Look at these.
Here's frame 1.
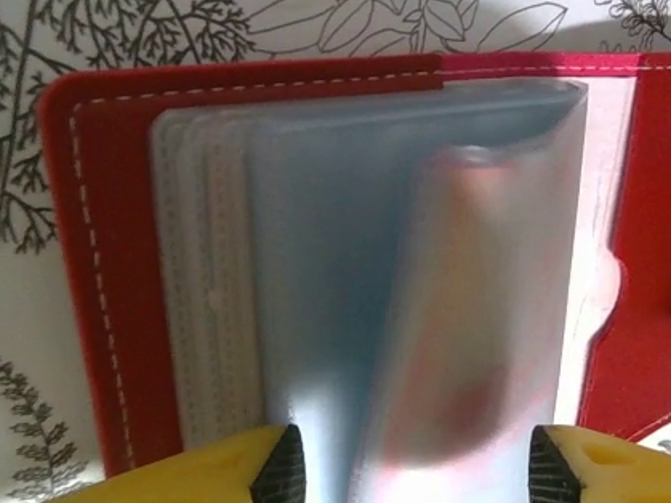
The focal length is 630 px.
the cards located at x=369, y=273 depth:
9 centimeters.
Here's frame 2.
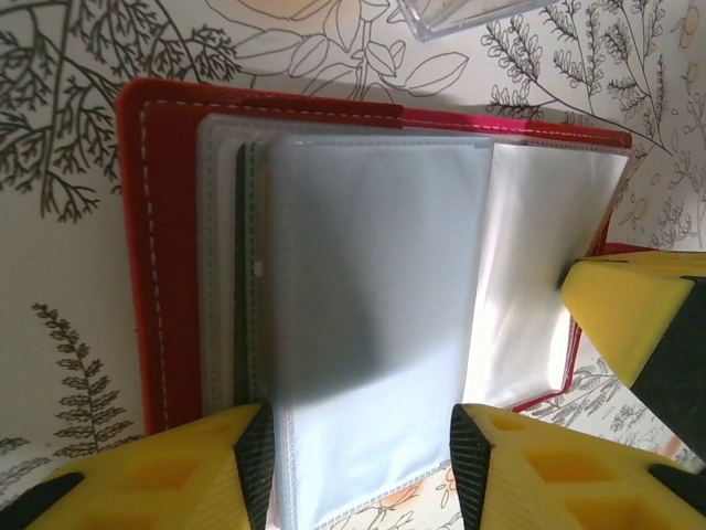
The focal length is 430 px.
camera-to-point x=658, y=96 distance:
16 centimeters.
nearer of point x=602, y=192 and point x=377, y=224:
Point x=377, y=224.
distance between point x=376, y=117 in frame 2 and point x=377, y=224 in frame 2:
2 centimeters.
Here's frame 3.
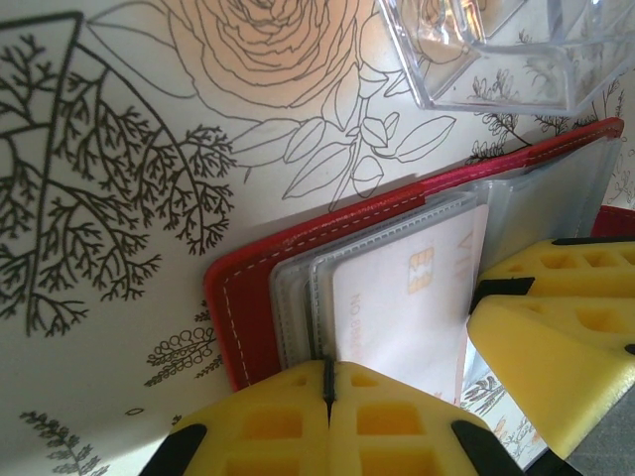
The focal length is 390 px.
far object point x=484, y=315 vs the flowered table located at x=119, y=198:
Point x=484, y=315.
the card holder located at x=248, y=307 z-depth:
8 centimeters.
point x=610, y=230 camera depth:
17 centimeters.
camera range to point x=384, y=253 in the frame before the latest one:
9 centimeters.
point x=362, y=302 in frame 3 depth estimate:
9 centimeters.
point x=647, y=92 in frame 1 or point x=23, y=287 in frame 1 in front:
Point x=23, y=287 in frame 1.
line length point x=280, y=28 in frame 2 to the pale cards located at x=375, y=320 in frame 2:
6 centimeters.
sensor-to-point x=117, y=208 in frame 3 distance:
6 centimeters.
